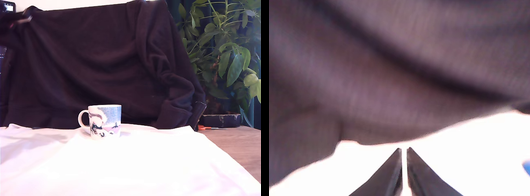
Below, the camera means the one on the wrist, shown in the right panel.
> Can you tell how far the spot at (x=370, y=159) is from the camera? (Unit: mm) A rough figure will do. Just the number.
373
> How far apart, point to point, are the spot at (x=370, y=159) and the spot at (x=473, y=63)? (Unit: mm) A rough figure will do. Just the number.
197
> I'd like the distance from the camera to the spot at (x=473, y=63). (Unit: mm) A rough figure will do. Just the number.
366
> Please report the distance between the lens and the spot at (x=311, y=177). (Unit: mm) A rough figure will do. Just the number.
344
